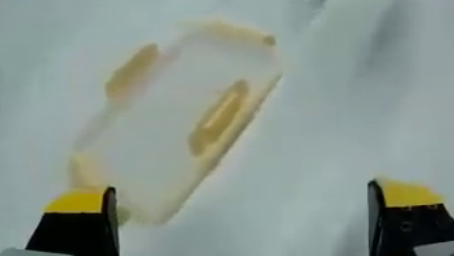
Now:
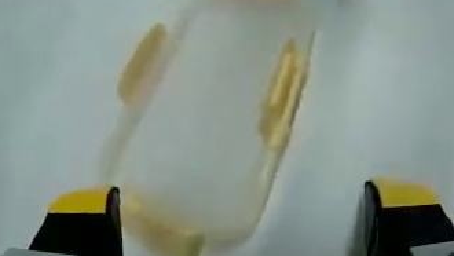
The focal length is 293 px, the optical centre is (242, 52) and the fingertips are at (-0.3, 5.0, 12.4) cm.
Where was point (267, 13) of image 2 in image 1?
[246, 54]
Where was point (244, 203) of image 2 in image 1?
[170, 196]
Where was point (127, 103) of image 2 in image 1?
[111, 100]
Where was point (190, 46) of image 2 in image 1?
[174, 67]
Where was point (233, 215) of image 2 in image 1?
[161, 204]
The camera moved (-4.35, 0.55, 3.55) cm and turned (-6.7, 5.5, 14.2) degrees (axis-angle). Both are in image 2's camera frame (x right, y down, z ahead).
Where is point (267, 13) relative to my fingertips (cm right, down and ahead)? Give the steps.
In image 1: (246, 54)
Lens distortion: small
With the camera's turn undone = (246, 54) rotated by (6.7, -5.5, -14.2) degrees = (214, 22)
Disparity in x = 214 - 267 = -53 px
Pixels from centre = 214 - 242 = -28 px
Depth = (focal length × move right - pixels from centre × move ahead) / disparity = (293 × (-4.35) - (-28) × 3.55) / (-53) = (-1274.55 - (-99.4)) / (-53) = -1175.15 / (-53) = 22.2 cm
Right of the camera = (x - centre x) × depth / focal length = (267 - 242) × 22.2 / 293 = 1.9 cm
Down from the camera = (y - centre y) × depth / focal length = (13 - 52) × 22.2 / 293 = -3.0 cm
Offset = (right, down, depth) - fingertips = (1.9, -3.0, 22.2) - (-0.3, 5.0, 12.4) = (2.2, -8.0, 9.8) cm
Between the fingers? no
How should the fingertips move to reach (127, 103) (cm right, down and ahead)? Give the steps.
In image 1: (111, 100)
Lens distortion: too large to triangulate
Depth by eye ≈ 19.7 cm
Right of the camera ≈ -8.3 cm
Down from the camera ≈ 3.7 cm
Offset = (right, down, depth) - fingertips = (-8.3, 3.7, 19.7) - (-0.3, 5.0, 12.4) = (-8.0, -1.3, 7.3) cm
Between the fingers? no
